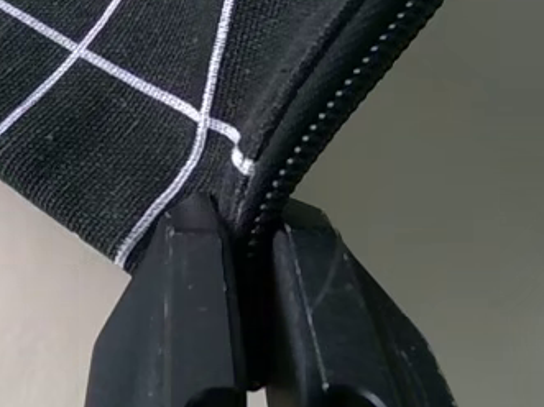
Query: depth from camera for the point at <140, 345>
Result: Roughly 6.4 cm.
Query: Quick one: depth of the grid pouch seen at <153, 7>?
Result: 11.9 cm.
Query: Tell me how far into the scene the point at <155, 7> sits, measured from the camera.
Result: Estimated at 11.9 cm.
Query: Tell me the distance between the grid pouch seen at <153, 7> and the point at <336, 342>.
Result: Best guess: 7.9 cm.
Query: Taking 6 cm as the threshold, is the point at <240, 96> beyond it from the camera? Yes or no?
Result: yes
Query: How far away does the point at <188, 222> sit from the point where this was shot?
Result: Approximately 7.9 cm.
